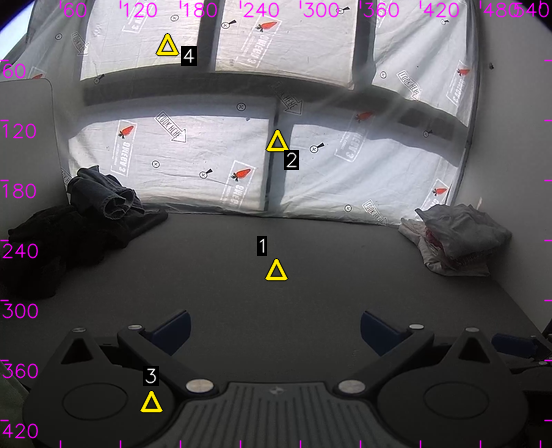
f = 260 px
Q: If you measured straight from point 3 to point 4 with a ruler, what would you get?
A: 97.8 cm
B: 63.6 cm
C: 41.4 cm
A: A
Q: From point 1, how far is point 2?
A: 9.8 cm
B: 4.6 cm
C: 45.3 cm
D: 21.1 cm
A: C
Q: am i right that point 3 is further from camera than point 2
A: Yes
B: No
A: B
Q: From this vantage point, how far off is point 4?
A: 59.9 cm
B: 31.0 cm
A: A
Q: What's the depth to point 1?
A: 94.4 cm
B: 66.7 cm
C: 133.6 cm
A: B
